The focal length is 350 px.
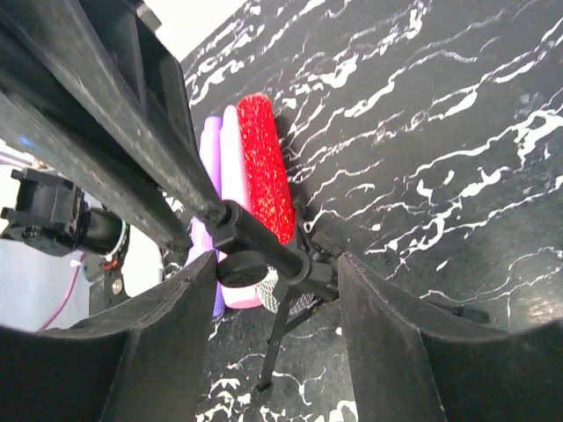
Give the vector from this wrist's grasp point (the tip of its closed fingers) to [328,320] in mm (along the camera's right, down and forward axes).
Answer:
(40, 69, 139)

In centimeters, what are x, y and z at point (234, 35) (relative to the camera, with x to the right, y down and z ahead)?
(-6.8, -25.6, 49.1)

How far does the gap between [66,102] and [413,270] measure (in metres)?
0.244

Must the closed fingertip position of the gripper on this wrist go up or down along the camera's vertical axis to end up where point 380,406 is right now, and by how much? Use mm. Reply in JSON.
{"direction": "down", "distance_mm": 28}

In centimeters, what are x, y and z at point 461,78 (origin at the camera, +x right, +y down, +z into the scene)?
(15.0, -11.4, 28.6)

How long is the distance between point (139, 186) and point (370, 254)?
0.720 ft

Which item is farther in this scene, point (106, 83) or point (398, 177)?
point (398, 177)

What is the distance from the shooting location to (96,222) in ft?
1.449

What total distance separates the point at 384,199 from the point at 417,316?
224 millimetres

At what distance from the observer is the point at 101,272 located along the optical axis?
1.632 feet

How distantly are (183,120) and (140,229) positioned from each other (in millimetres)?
46

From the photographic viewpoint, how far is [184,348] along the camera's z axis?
0.093m

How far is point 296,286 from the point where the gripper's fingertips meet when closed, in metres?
0.063

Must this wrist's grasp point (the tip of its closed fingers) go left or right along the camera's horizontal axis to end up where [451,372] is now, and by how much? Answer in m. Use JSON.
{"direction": "right", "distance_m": 0.027}

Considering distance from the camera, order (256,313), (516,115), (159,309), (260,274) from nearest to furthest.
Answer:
(159,309), (260,274), (516,115), (256,313)

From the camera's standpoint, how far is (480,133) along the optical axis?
0.264 metres

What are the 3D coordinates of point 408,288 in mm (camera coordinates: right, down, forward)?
(96, 56, 260)

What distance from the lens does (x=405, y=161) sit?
292 millimetres

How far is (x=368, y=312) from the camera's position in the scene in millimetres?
97

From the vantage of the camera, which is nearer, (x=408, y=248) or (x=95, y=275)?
(x=408, y=248)

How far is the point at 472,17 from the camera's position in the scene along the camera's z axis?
0.297m

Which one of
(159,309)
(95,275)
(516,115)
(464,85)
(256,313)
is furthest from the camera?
(95,275)

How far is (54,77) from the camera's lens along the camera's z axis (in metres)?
0.088

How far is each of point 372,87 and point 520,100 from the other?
0.411 ft

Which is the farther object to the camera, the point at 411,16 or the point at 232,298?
the point at 411,16

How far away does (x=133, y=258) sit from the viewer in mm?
452

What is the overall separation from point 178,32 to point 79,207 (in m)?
0.337
